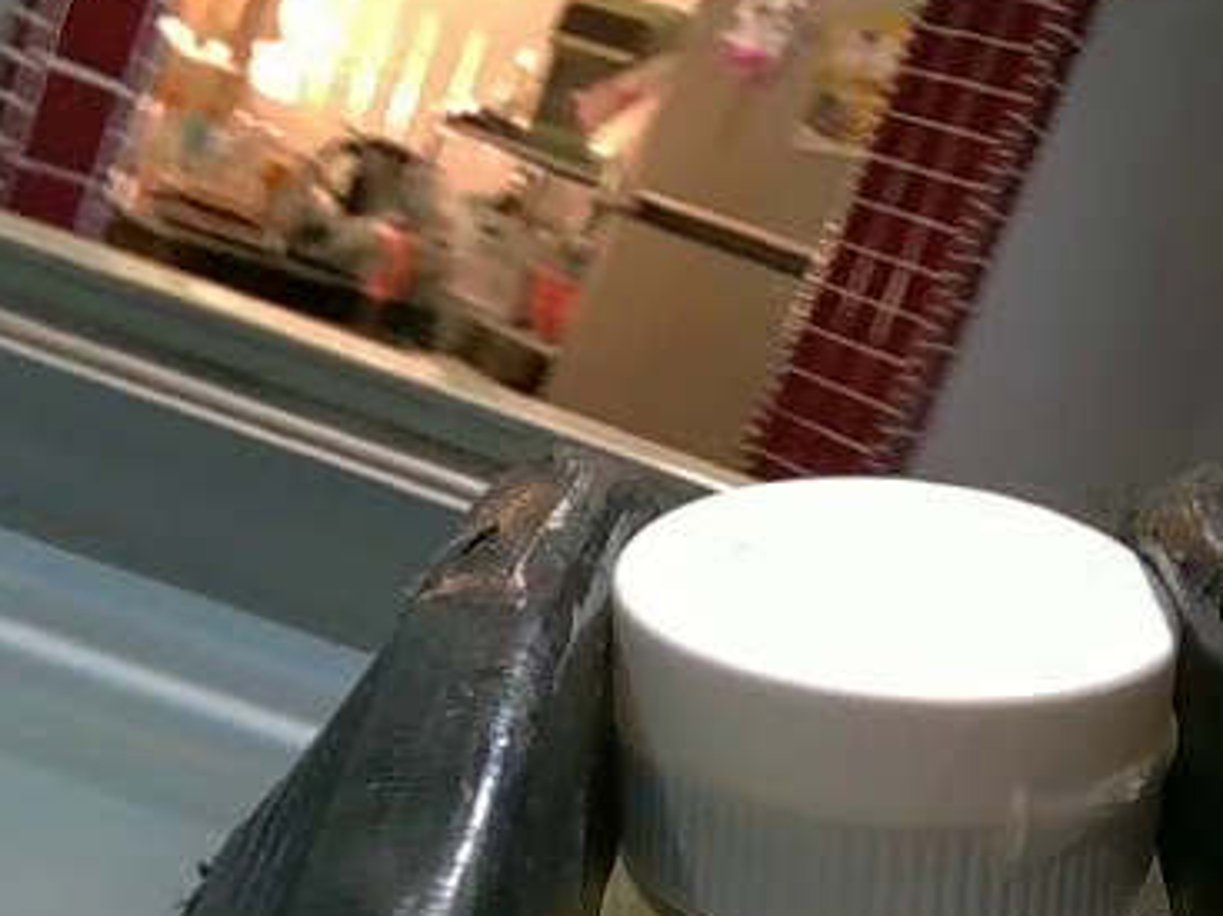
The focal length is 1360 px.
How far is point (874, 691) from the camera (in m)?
0.070
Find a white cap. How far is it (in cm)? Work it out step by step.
Location: (894, 691)
Edges: (621, 727), (1171, 727)
Size in pixels = 1171 - 621 = 550 px
Actual size ~ 3.1 cm
Depth = focal length * actual size / size in pixels = 1360 * 3.1 / 550 = 7.7 cm
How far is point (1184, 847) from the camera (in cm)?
7.9
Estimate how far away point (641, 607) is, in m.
0.077
